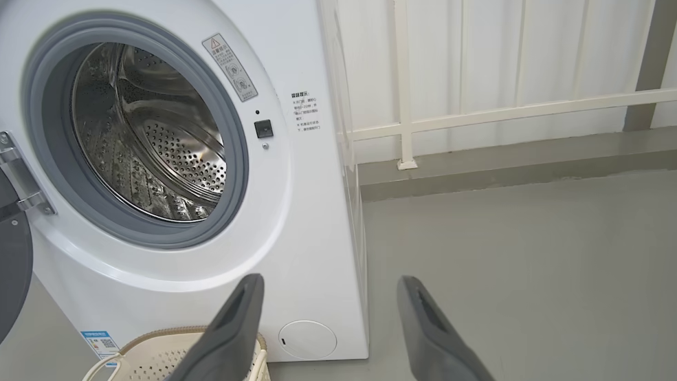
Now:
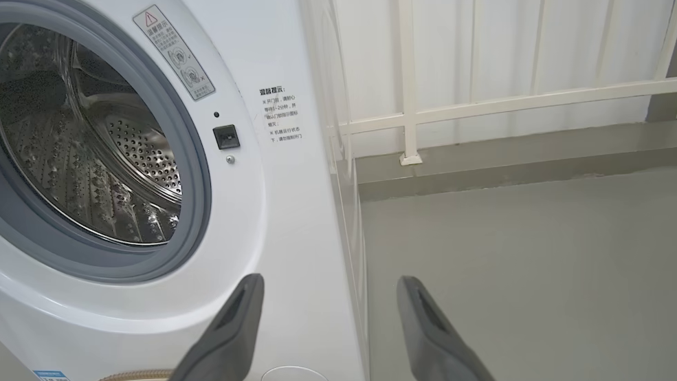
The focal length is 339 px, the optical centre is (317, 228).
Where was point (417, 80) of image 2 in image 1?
[413, 93]
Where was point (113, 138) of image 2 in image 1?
[148, 139]
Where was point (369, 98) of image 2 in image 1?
[370, 109]
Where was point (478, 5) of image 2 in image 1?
[466, 28]
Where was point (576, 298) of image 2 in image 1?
[549, 278]
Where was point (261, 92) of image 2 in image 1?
[292, 95]
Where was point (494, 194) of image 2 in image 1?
[483, 195]
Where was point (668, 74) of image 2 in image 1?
[638, 87]
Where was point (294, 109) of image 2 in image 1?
[315, 107]
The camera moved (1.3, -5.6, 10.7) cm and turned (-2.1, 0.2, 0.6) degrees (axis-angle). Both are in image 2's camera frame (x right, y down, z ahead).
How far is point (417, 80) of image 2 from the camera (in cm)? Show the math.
In image 1: (413, 93)
Lens distortion: small
Without the rotation = (413, 93) rotated by (2.1, -0.2, -0.6) degrees = (412, 78)
Parallax in x = 412 − 417 = -5 px, too small to triangulate
Depth by eye ≈ 103.3 cm
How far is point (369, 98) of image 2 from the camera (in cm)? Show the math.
In image 1: (370, 109)
Lens distortion: small
Without the rotation = (370, 109) rotated by (2.1, -0.2, -0.6) degrees = (368, 94)
Parallax in y = 94 − 98 = -4 px, too small to triangulate
Depth by eye ≈ 106.6 cm
